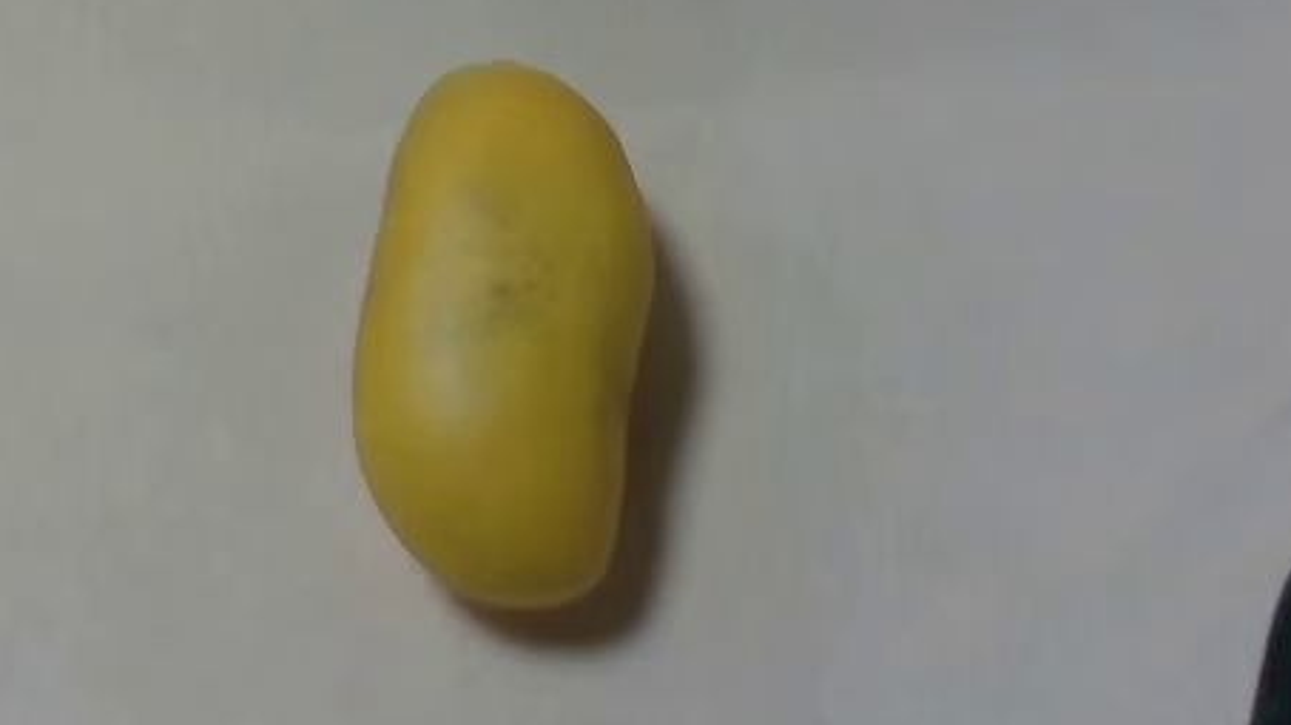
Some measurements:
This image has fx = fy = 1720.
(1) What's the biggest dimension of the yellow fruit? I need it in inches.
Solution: 4.5in
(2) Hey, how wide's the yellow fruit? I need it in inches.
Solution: 2.3in
